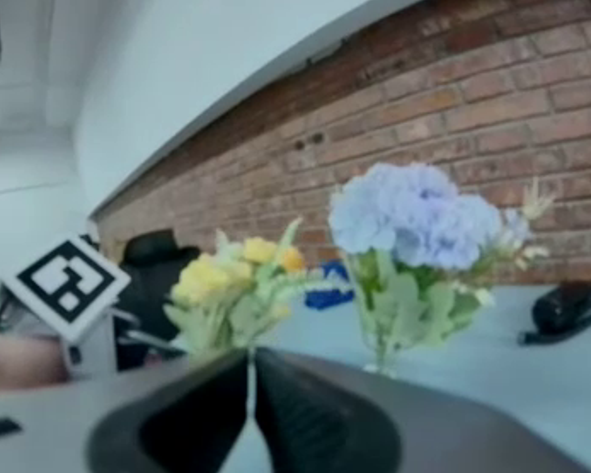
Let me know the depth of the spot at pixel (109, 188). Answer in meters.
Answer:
about 1.893m
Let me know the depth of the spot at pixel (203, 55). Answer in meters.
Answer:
about 0.762m
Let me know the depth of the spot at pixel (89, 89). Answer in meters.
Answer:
about 1.959m
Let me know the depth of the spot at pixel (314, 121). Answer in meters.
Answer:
about 0.734m
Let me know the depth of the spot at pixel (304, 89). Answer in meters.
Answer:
about 0.721m
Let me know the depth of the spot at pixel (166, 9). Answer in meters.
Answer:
about 0.838m
